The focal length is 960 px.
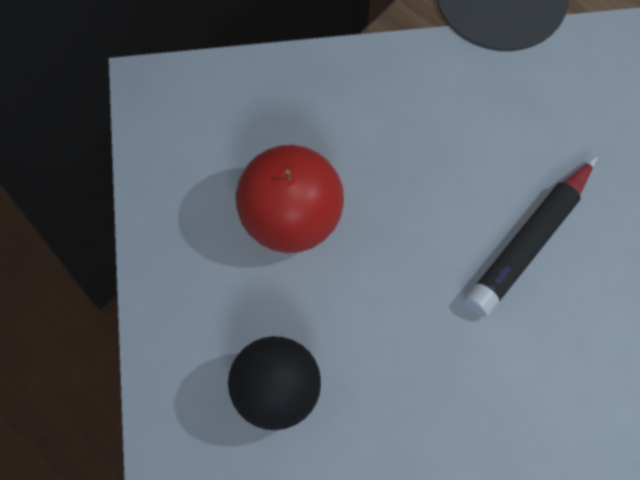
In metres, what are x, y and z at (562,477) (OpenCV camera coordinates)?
(0.149, 0.146, 0.591)

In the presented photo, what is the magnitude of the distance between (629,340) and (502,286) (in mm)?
91

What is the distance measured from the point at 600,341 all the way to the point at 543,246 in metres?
0.071

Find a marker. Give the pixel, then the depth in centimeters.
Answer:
(527, 242), 62.5 centimeters

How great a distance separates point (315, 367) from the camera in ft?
1.885

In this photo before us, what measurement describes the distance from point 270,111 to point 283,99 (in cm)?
1.3

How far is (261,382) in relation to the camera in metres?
0.556

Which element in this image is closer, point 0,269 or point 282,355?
point 282,355

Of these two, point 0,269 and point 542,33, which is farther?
point 0,269

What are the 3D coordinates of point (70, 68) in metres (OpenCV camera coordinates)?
(-0.262, -0.180, 1.008)

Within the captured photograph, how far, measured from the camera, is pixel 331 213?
0.601 meters

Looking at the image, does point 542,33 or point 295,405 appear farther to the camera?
point 542,33

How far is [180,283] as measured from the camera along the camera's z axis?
0.635m

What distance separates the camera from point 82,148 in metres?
1.138

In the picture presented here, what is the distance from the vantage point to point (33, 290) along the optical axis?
5.031ft

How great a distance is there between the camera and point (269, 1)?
1.258 metres

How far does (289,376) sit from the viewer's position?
55.8cm

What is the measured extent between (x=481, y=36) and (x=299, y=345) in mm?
274
